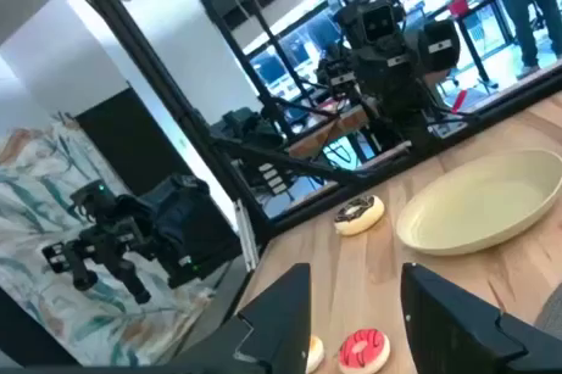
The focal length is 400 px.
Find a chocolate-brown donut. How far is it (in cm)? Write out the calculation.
Pixel: (360, 216)
Opposite edges: (335, 229), (381, 201)
Size in pixels = √((381 − 335)² + (229 − 201)²) = 54 px
True size ≈ 8.3 cm
Depth = focal length × true size ÷ size in pixels = 400 × 8.3 ÷ 54 = 61.5 cm
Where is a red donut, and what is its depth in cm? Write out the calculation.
Pixel: (365, 353)
Opposite edges: (343, 373), (383, 333)
Size in pixels = √((383 − 343)² + (373 − 333)²) = 57 px
True size ≈ 5.0 cm
Depth = focal length × true size ÷ size in pixels = 400 × 5.0 ÷ 57 = 35.1 cm
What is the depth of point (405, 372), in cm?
32.4
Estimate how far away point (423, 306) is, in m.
0.093
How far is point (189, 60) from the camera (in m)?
2.452
